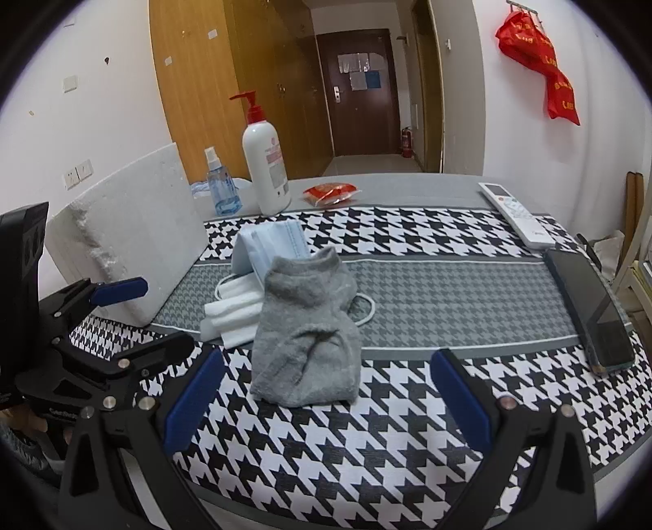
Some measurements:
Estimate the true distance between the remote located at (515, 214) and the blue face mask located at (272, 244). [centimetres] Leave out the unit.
30.8
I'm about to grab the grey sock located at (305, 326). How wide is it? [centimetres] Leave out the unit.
7.2
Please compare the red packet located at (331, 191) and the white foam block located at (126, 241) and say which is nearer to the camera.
white foam block
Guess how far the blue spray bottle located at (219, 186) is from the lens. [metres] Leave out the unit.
0.388
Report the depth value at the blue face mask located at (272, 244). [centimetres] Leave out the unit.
18.8
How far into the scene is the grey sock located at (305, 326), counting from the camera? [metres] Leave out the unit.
0.154
